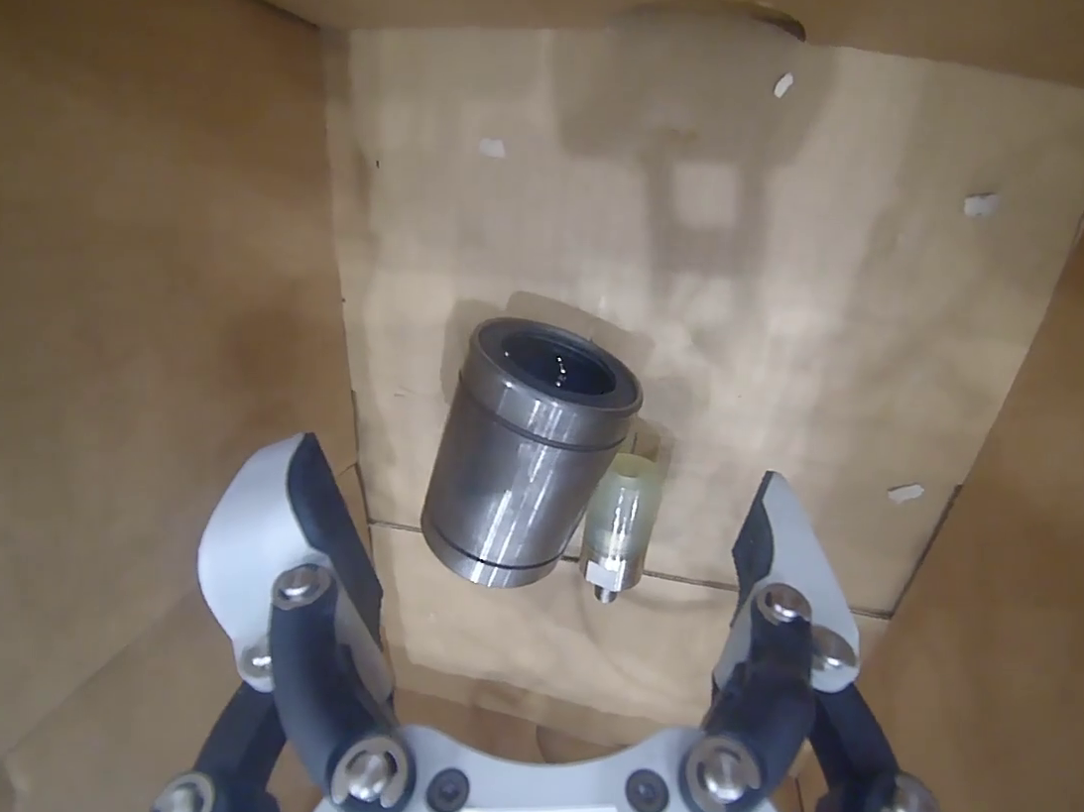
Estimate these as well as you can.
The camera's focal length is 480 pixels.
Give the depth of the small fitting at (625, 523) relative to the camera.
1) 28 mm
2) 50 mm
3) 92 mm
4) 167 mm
4
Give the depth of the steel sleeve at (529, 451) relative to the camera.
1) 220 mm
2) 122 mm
2
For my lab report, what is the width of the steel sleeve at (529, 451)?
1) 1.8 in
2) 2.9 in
1
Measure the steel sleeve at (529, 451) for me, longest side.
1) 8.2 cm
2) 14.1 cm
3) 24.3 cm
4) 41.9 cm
1
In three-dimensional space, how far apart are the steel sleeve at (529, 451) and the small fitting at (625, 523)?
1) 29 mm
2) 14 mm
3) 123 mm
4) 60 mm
4
